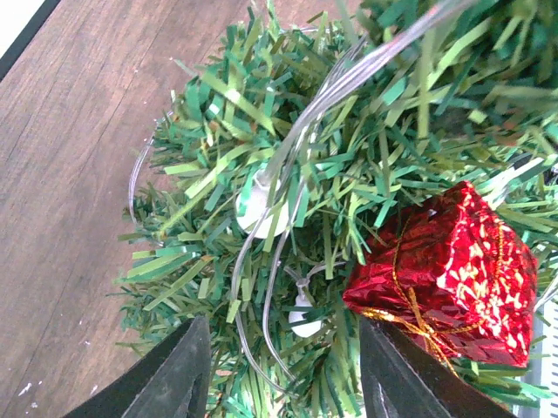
If an ultrasonic sensor beside the lens pinged both, which echo would return last: the shiny red gift ornament or the white bulb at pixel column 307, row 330?
(A) the white bulb
(B) the shiny red gift ornament
A
Splitting the image down the middle and listing items per half, on which half's list, right or left, does the shiny red gift ornament not appear?
(A) left
(B) right
A
Which direction should the shiny red gift ornament be nudged, right or left, to bring it sideways toward the white bulb in the picture?
(A) left
(B) right
A
Is it true that the shiny red gift ornament is closer to the camera than the white bulb?
(A) yes
(B) no
A
